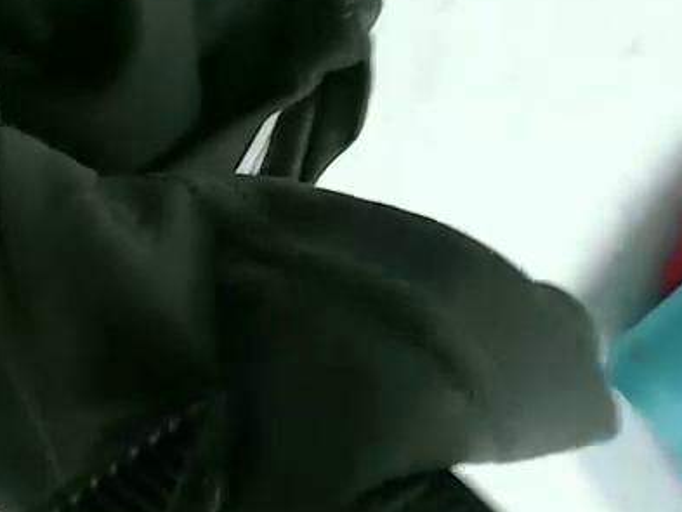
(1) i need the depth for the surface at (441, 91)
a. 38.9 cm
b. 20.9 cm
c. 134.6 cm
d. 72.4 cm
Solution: b.
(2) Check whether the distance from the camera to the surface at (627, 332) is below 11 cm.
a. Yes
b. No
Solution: b.
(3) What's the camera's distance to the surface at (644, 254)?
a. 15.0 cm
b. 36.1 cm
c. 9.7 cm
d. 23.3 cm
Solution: d.
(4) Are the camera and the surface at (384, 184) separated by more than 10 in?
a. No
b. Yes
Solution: a.
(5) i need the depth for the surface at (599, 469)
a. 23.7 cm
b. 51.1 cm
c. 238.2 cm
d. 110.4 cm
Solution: a.
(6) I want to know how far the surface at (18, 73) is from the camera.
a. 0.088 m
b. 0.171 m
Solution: b.
